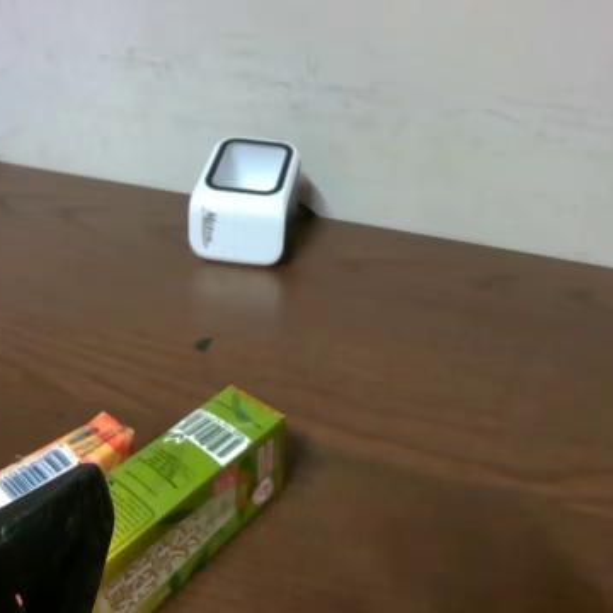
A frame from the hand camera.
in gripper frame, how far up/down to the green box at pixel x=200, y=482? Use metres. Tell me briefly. The gripper should go 0.090 m down.
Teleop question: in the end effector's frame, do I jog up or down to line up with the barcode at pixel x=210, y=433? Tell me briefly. It's down in the gripper's frame.
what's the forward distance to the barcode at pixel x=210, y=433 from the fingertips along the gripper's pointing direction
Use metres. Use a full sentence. The gripper's remaining advance to be level with the barcode at pixel x=210, y=433 is 0.131 m.
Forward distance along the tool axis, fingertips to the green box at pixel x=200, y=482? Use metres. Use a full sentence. Moving straight along its axis, the tool tip reaches the level of the green box after 0.104 m.
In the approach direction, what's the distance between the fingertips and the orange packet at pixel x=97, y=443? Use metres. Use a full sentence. Along the gripper's pointing direction, the orange packet lies ahead of the fingertips by 0.122 m.
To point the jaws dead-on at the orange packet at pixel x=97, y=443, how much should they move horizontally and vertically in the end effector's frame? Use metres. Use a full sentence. It's 0.124 m to the left and 0.085 m down in the gripper's frame.
